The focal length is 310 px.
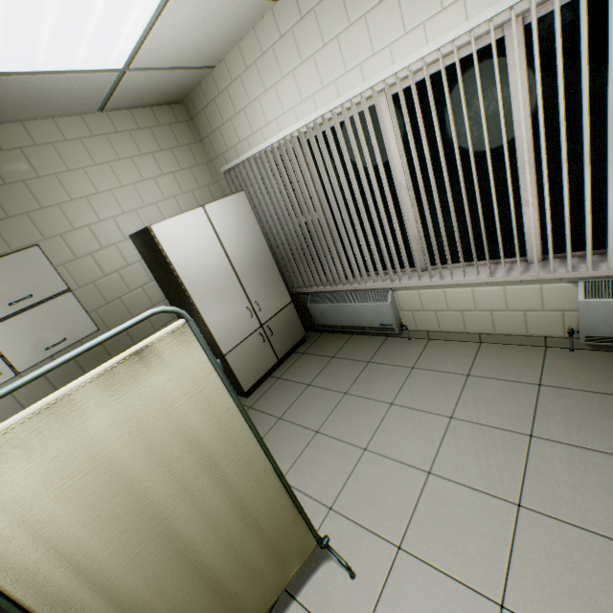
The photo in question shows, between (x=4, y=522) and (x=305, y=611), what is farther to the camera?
(x=305, y=611)

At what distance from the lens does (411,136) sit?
7.81 feet

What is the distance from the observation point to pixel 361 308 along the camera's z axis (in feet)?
11.6

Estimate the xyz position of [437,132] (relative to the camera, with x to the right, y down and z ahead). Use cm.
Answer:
(96, -128, 225)

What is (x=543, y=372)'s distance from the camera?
95.3 inches

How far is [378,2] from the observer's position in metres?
2.12

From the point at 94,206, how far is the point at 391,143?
2.91 metres

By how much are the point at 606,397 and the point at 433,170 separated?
82.1 inches

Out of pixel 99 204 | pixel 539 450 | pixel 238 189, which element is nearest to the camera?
pixel 539 450

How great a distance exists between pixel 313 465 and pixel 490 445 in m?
1.28

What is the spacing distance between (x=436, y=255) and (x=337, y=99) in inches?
60.9

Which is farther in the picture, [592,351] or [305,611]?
[592,351]

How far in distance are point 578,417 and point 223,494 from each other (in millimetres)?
2254

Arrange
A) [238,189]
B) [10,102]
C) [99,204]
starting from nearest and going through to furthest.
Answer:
[10,102]
[99,204]
[238,189]

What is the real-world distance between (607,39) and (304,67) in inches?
80.0

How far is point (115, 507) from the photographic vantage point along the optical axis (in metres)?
1.11

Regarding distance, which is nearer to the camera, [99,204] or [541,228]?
[541,228]

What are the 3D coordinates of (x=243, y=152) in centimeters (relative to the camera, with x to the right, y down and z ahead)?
(-73, -178, 354)

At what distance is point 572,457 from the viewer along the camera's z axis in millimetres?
1821

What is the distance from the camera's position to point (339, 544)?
1866 millimetres

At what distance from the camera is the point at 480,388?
2506 mm

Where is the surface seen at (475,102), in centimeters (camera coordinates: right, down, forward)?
(123, -148, 223)

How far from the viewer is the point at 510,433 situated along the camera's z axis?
82.0 inches
